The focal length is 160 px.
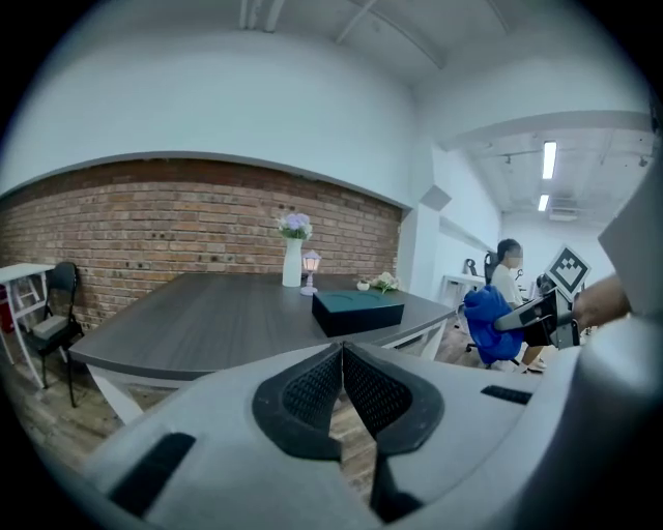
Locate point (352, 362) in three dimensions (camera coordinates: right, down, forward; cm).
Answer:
(1.1, 5.9, 8.6)

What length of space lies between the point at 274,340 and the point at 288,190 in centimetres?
92.4

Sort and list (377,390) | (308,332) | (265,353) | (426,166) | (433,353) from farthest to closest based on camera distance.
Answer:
(426,166) → (433,353) → (308,332) → (265,353) → (377,390)

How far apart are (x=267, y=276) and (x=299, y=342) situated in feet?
2.122

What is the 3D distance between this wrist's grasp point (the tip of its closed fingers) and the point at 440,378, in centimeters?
6.9

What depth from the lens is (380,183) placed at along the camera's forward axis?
1.114 meters

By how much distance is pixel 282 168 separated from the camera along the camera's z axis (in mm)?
825

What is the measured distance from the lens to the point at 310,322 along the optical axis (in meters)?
0.408

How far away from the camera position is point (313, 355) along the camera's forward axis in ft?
0.271

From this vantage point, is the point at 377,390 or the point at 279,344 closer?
the point at 377,390

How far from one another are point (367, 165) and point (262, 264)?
1.025 m

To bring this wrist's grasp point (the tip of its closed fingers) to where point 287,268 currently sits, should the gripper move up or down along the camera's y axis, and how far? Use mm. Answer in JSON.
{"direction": "up", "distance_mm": 42}

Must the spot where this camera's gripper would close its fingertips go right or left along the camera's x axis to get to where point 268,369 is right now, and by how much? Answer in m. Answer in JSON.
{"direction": "left", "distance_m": 0.041}

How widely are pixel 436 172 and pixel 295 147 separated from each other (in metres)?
1.203

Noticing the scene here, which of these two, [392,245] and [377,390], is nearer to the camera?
[377,390]

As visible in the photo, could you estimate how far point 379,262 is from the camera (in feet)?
4.569

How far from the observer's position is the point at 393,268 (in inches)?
58.76

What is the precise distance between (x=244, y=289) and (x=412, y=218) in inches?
56.53

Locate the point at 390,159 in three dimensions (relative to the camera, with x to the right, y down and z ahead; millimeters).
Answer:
(462, -904, 1133)

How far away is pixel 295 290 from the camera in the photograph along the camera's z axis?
2.238ft

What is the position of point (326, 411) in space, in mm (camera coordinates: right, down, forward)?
(-5, 87, 73)

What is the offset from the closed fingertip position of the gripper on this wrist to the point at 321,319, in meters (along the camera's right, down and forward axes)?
(-0.043, 0.081, 0.273)

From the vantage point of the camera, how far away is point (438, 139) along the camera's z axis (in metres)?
1.128

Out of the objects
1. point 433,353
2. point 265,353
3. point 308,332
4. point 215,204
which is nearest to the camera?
point 265,353

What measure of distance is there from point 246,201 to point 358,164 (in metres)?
0.807

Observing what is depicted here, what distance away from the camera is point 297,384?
0.059 metres

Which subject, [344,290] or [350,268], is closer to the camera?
[344,290]
